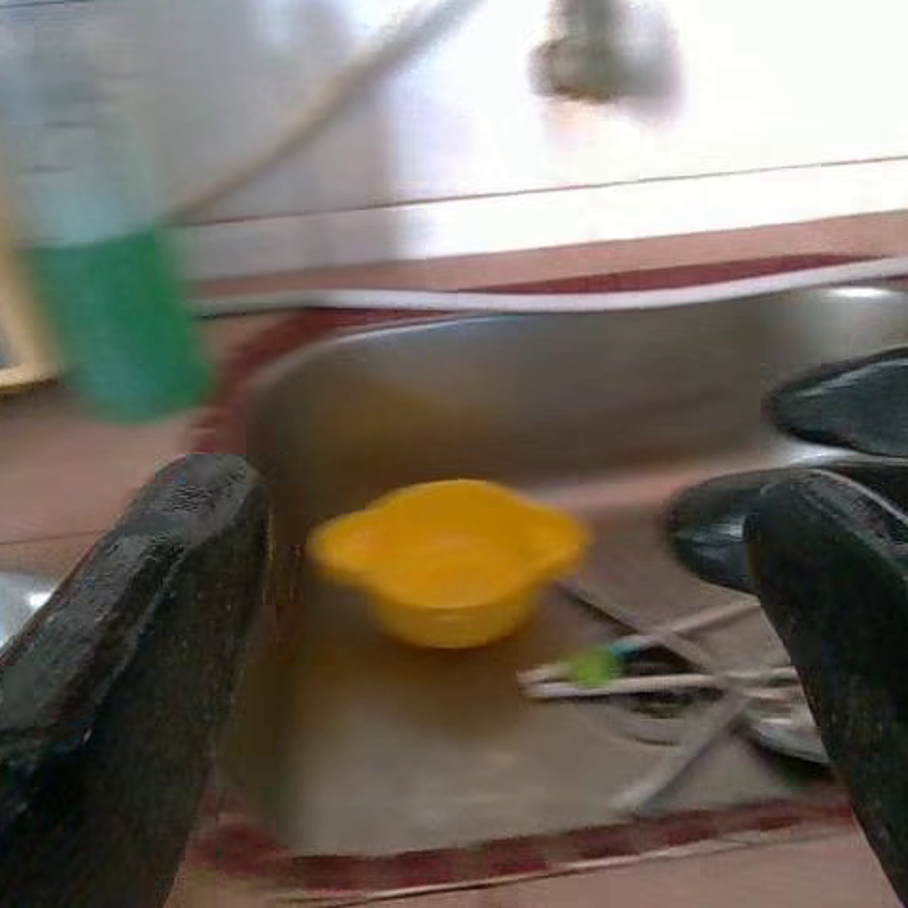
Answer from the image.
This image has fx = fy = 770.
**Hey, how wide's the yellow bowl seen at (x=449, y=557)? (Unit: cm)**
Just about 10.9 cm.

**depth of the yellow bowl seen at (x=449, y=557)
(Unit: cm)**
I'd say 43.6 cm.

